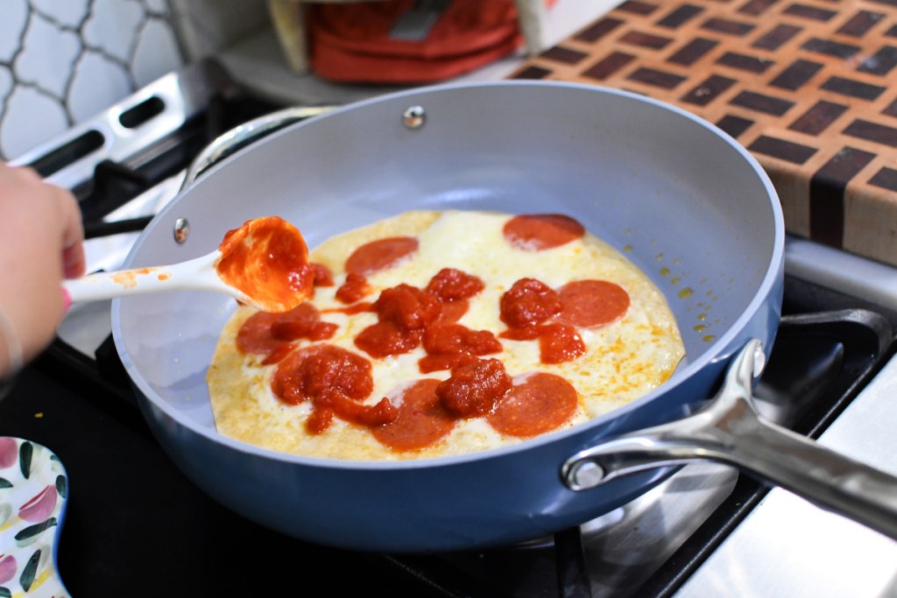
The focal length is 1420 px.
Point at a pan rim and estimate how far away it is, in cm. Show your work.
Position in the image: (526, 446)
Endpoints: (139, 397), (780, 230)
Size in the image = √((780 - 139)² + (397 - 230)²) = 662 px
True size ≈ 24.6 cm
Distance = focal length · true size / size in the image = 1420 · 24.6 / 662 = 52.8 cm
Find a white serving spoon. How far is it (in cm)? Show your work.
Position in the image: (224, 270)
Endpoints: (63, 290), (307, 259)
Size in the image = √((307 - 63)² + (290 - 259)²) = 246 px
True size ≈ 10.9 cm
Distance = focal length · true size / size in the image = 1420 · 10.9 / 246 = 62.9 cm
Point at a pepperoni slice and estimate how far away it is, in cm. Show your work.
Position in the image: (534, 406)
Endpoints: (490, 423), (575, 389)
Size in the image = √((575 - 490)² + (423 - 389)²) = 92 px
True size ≈ 4.0 cm
Distance = focal length · true size / size in the image = 1420 · 4.0 / 92 = 61.7 cm
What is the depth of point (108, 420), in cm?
68.9
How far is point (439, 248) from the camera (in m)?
0.717
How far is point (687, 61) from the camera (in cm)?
80.6
